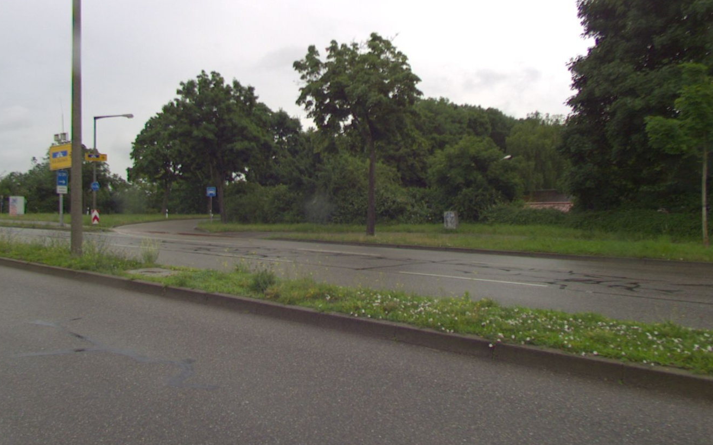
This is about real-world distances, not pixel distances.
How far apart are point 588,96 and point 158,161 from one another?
53998 mm

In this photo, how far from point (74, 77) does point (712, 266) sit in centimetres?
1574

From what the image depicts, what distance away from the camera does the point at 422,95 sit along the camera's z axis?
20853 millimetres

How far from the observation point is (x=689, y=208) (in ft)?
71.4

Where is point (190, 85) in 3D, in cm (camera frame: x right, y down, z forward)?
(-1195, -958, 3766)

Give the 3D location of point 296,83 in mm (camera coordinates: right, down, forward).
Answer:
(-2674, -6000, 23532)

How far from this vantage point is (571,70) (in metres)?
25.0

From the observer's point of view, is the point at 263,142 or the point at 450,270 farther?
the point at 263,142

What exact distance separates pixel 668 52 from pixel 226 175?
31.7m

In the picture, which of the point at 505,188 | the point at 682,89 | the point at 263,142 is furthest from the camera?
the point at 263,142

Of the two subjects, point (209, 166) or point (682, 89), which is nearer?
point (682, 89)

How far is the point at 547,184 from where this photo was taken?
2152 inches

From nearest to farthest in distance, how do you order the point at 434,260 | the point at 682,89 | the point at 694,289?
the point at 694,289
the point at 434,260
the point at 682,89

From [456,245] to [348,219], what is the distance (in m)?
13.5

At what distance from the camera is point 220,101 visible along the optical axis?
3886cm

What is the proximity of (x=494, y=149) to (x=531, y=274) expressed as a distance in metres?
18.5

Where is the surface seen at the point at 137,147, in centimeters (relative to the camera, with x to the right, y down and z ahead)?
(-2720, -901, 6447)

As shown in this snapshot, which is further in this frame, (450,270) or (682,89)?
(682,89)

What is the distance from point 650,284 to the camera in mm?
10144

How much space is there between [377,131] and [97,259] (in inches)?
611

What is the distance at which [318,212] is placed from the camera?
34.1 m

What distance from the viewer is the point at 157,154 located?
203 feet

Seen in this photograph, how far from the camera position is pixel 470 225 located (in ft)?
91.6
